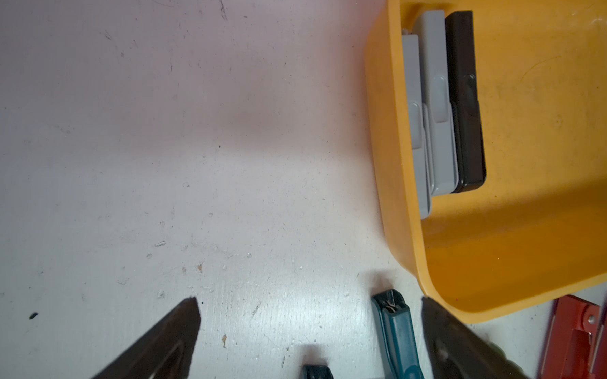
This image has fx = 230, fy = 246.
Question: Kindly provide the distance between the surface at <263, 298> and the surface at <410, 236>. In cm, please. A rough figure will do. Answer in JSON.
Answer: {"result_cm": 13}

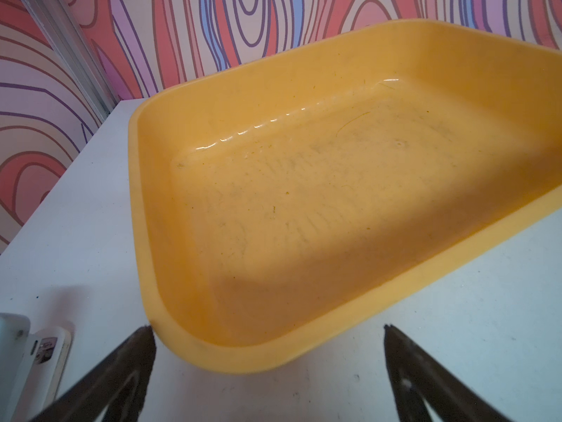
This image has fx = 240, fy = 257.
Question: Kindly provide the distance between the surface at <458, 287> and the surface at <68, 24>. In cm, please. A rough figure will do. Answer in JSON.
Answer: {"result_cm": 54}

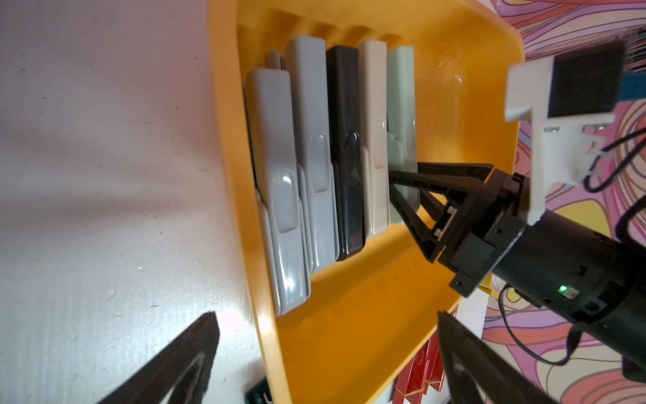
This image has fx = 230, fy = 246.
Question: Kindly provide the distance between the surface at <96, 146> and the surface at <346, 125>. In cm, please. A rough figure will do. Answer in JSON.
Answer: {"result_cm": 13}

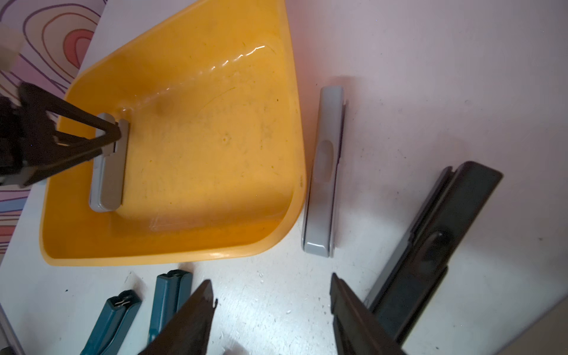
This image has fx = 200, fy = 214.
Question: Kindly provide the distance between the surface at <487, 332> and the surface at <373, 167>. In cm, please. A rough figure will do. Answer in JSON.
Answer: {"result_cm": 13}

